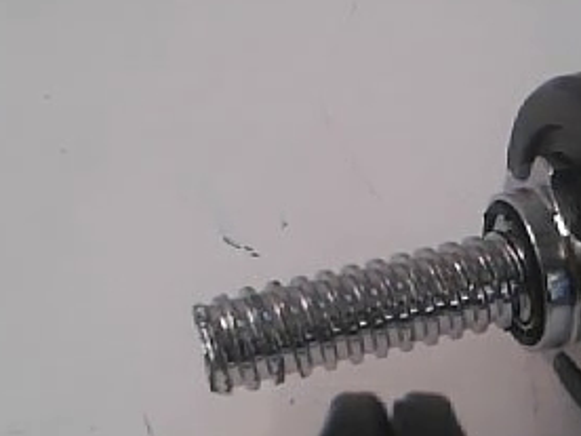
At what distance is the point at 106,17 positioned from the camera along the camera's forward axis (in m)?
0.413

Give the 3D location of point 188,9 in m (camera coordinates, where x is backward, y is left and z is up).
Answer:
(-0.415, 0.040, 0.083)

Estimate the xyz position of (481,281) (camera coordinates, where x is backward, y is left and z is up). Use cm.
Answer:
(-23.2, -4.3, -1.4)

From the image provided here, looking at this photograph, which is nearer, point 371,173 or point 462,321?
point 462,321

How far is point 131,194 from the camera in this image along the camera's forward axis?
33.4 cm

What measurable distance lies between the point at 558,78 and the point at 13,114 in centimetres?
20.2

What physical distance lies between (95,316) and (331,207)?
0.079 m

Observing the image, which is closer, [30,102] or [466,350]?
[466,350]

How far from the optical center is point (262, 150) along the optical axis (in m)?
0.347

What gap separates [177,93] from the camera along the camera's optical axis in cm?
37.3

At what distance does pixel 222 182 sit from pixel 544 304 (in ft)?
0.454

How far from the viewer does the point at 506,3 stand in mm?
410

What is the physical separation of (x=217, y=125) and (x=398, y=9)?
0.099 metres

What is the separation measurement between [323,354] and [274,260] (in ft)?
0.281

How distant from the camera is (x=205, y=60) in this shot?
1.275 feet

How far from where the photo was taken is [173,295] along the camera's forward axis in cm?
30.2

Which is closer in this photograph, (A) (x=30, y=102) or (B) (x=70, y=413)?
(B) (x=70, y=413)

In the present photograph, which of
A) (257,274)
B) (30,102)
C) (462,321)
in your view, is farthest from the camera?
(30,102)

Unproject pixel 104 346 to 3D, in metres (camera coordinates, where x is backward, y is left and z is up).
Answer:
(-0.290, 0.051, -0.035)

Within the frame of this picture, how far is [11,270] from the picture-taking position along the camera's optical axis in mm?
312

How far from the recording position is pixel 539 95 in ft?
0.821

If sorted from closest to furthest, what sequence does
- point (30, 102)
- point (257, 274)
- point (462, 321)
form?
point (462, 321)
point (257, 274)
point (30, 102)

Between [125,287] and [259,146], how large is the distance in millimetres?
73
